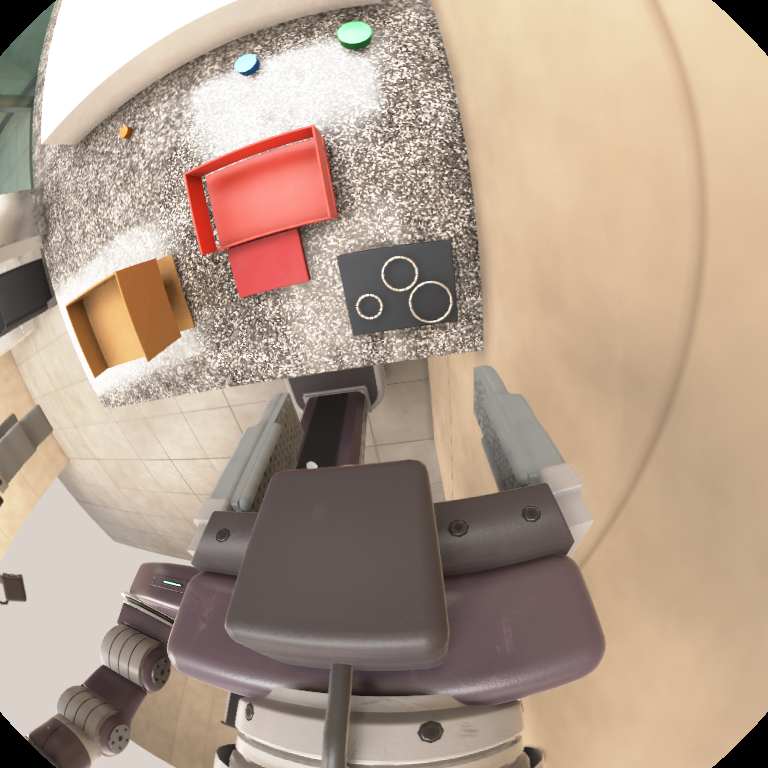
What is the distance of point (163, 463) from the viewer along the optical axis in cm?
181.5

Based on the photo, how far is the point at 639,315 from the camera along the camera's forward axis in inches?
3.86

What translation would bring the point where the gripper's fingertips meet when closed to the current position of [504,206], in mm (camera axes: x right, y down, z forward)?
(105, -164, 61)

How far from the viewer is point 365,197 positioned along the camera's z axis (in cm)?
29.5

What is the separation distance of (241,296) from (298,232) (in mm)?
108

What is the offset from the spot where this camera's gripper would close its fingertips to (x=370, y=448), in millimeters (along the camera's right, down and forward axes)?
(-75, 352, 1523)

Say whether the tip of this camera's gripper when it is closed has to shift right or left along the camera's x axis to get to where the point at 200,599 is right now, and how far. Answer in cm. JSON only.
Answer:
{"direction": "left", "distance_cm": 4.2}

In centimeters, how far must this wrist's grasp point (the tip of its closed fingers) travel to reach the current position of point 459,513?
9.6

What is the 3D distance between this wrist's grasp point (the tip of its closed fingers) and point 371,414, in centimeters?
141.3

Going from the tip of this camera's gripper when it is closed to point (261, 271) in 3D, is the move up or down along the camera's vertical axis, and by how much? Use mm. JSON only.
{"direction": "up", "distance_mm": 143}

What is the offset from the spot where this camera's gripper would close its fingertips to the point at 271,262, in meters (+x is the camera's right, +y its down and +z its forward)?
(-0.131, -0.152, 0.162)

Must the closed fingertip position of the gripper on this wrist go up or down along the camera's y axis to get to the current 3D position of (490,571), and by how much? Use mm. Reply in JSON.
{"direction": "down", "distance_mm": 29}

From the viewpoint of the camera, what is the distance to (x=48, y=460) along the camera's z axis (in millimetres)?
1650

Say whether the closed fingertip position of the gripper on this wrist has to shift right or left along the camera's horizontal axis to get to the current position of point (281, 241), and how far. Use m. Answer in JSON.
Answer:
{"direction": "left", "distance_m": 0.117}

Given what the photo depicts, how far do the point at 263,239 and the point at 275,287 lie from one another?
0.199 feet

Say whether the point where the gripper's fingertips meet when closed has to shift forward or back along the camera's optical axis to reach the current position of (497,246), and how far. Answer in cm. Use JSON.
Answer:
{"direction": "forward", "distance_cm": 10.4}

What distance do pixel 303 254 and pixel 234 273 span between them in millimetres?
92

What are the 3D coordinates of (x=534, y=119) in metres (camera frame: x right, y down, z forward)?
(0.095, -0.167, 0.124)

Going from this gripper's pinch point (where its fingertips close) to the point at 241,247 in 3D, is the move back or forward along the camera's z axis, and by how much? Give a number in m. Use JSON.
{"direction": "forward", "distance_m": 0.151}

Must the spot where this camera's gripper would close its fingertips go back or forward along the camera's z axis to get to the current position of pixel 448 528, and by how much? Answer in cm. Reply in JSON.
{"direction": "back", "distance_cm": 9.5}
